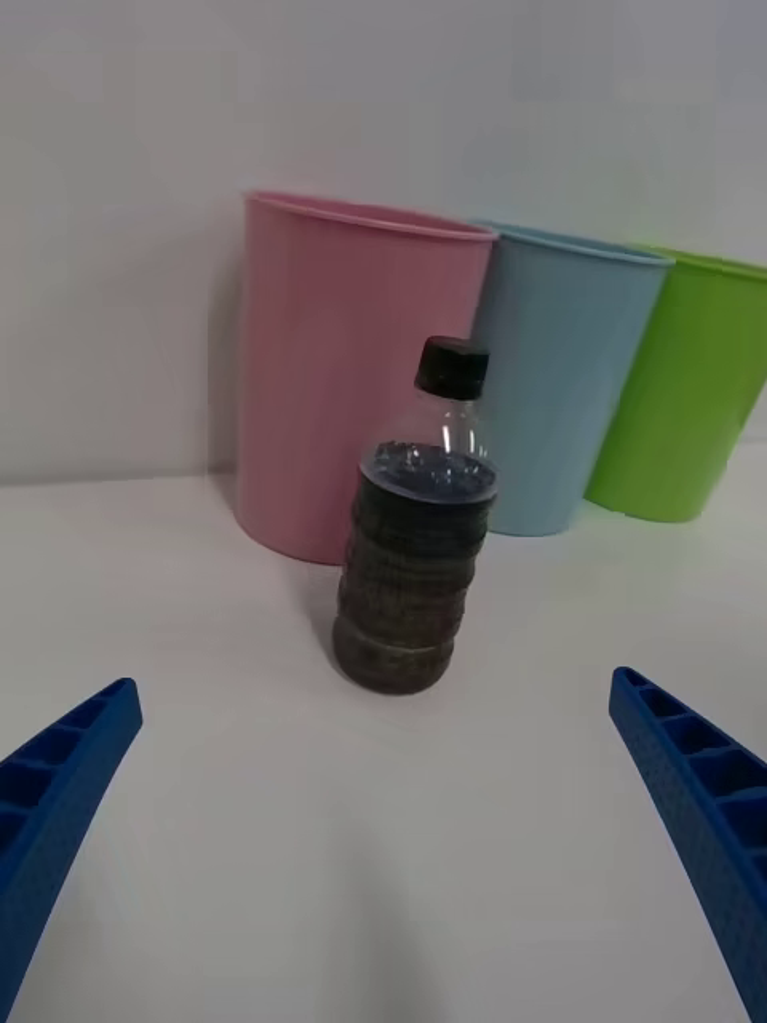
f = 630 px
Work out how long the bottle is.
18.1 cm
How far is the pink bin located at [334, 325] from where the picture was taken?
35.7 cm
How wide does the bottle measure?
6.4 cm
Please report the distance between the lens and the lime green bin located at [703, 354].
50.6 cm
